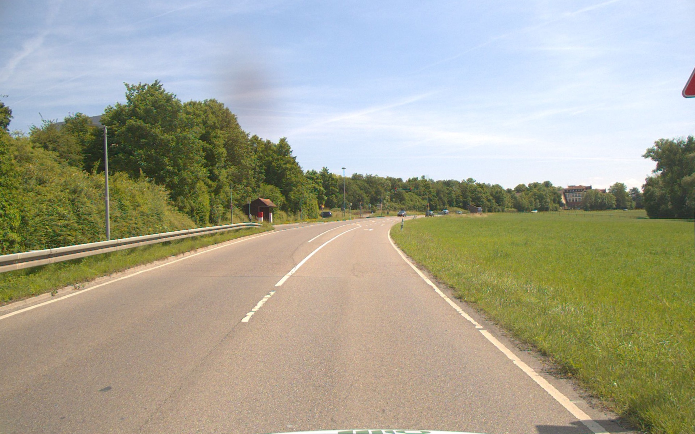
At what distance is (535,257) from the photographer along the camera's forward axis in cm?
1827

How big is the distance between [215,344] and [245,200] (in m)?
63.6

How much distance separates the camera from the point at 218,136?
188 ft

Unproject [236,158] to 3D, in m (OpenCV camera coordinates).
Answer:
(-13.42, -5.98, 67.28)

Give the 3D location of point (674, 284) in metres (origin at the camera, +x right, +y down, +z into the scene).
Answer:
(6.31, 1.33, 11.47)

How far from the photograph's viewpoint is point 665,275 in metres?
13.3

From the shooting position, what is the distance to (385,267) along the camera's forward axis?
17.0m

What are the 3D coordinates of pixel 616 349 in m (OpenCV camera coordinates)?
(2.69, 1.33, 5.98)

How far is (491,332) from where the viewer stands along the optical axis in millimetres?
7734

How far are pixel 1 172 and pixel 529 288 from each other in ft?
54.1

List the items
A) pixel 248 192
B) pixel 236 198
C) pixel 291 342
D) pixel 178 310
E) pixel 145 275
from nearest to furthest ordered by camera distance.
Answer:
pixel 291 342 < pixel 178 310 < pixel 145 275 < pixel 236 198 < pixel 248 192

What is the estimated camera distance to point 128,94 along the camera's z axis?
48670 mm

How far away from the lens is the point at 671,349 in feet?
18.7

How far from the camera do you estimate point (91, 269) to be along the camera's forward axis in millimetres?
13631

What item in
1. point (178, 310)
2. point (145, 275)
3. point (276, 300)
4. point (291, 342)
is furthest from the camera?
point (145, 275)

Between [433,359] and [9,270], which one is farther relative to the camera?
[9,270]

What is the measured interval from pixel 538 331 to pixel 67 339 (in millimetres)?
5754

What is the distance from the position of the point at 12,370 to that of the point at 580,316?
648 centimetres

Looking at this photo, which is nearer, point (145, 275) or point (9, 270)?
point (9, 270)

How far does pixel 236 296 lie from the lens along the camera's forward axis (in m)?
10.6

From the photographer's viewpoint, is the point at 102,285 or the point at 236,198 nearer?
the point at 102,285

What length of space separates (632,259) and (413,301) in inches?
394

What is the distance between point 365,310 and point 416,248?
15564 mm
